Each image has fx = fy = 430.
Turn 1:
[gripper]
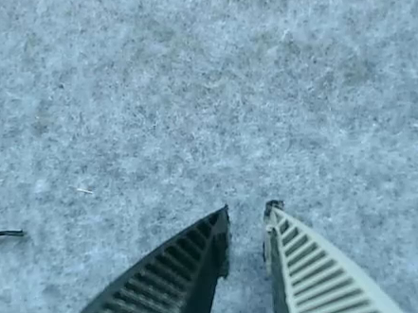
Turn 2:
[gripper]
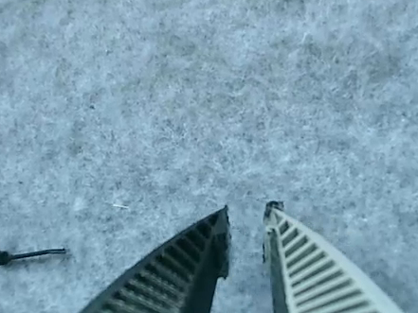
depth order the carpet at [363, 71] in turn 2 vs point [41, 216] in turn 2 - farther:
point [41, 216] in turn 2
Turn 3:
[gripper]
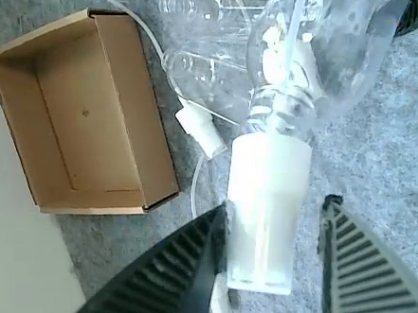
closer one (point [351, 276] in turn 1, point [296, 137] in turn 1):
point [351, 276] in turn 1
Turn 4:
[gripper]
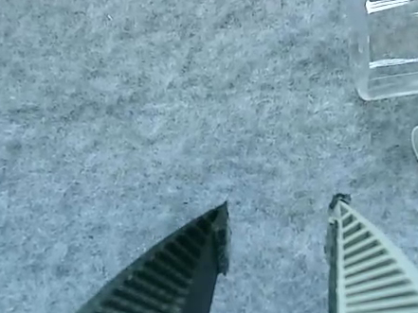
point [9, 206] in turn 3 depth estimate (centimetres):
46.8
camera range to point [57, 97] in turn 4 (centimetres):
19.9
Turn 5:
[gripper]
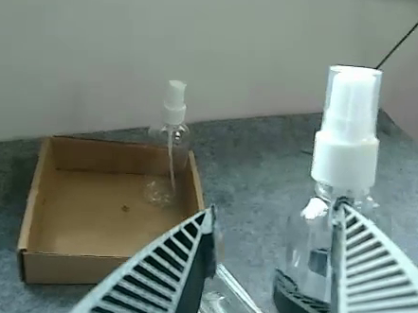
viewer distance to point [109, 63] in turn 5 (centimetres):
49.8
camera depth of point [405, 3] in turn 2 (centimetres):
11.7
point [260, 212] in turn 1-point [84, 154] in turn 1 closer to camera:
point [260, 212] in turn 1
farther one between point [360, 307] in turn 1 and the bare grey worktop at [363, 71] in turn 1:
bare grey worktop at [363, 71] in turn 1
